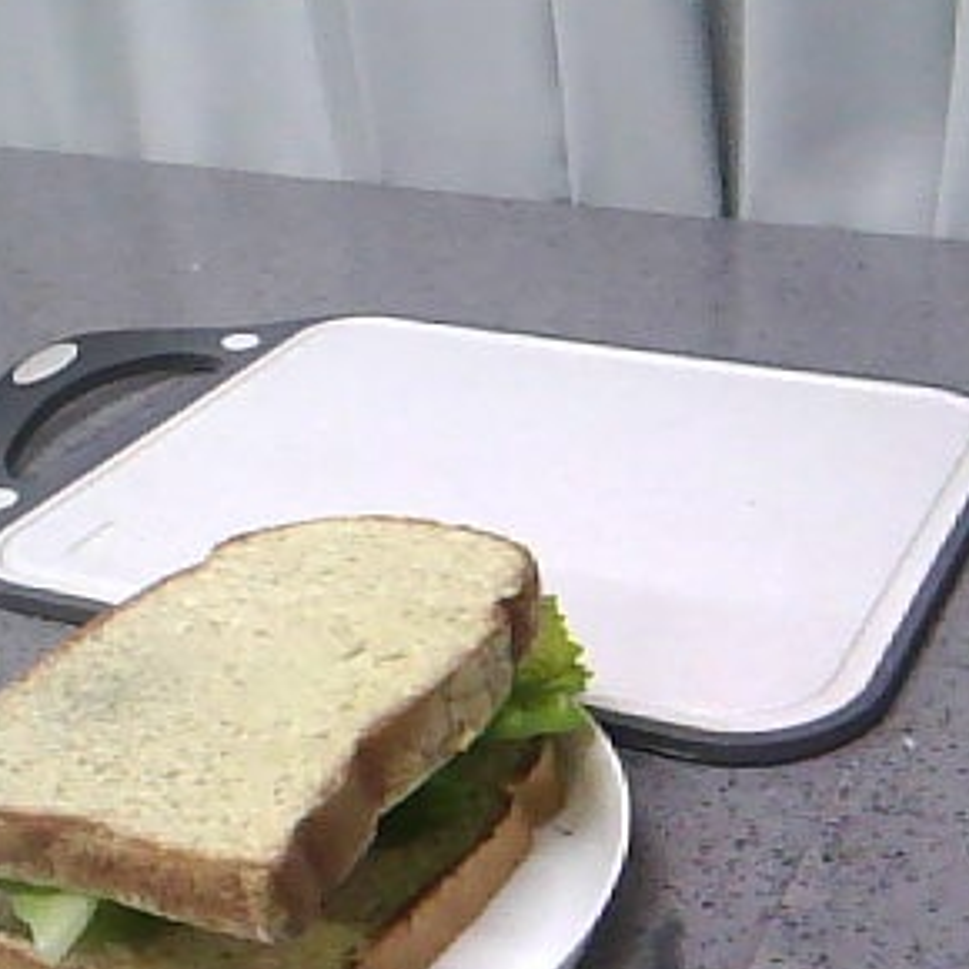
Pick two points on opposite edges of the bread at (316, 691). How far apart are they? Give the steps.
True span ~ 13.9 cm
Endpoints: (44, 883), (519, 548)
Span in pixels = sqrt((519 - 44)**2 + (883 - 548)**2) = 581 px
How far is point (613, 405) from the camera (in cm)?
62.6
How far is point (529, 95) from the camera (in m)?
0.822
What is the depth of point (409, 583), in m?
0.403
